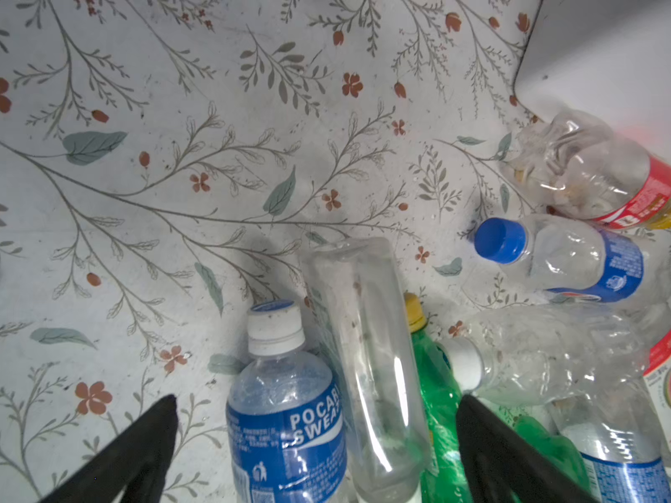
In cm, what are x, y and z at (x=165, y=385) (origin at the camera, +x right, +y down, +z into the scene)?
(-10.6, 7.8, 16.7)

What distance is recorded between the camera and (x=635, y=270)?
224 millimetres

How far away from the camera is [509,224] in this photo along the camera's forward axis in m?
0.213

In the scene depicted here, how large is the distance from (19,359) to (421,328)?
23.0 centimetres

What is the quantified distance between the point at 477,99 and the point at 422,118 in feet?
0.185

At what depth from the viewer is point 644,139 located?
0.795 ft

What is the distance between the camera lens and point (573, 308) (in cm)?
22.9

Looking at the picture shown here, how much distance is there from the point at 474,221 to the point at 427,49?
0.436 feet

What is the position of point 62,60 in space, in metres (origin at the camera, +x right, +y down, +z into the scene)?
(-0.153, -0.099, 0.147)

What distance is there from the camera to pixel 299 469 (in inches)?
5.23

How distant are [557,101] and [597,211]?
0.087 meters

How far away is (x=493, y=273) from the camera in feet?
0.829

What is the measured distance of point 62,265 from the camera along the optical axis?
14.8cm

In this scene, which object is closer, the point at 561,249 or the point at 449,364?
the point at 449,364

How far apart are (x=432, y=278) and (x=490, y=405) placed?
0.119m

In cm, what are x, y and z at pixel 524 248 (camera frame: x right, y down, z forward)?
(13.4, -0.2, 21.2)

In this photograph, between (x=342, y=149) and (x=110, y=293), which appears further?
(x=342, y=149)

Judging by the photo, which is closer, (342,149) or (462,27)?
(342,149)

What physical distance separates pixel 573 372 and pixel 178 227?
0.873 ft

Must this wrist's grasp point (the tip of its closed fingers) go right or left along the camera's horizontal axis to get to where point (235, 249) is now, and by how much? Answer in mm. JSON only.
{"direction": "left", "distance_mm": 58}

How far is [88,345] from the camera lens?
153mm

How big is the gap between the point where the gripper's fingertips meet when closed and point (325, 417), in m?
0.053

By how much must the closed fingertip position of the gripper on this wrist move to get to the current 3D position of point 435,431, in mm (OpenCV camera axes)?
(63, 43, 69)

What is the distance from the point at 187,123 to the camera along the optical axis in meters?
0.169

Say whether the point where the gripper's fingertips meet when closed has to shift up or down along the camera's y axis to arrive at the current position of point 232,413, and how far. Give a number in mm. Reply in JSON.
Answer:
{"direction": "down", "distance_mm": 26}

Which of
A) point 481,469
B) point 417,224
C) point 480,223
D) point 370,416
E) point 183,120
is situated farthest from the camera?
point 480,223

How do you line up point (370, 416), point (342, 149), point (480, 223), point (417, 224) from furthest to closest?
point (480, 223) > point (417, 224) > point (342, 149) > point (370, 416)
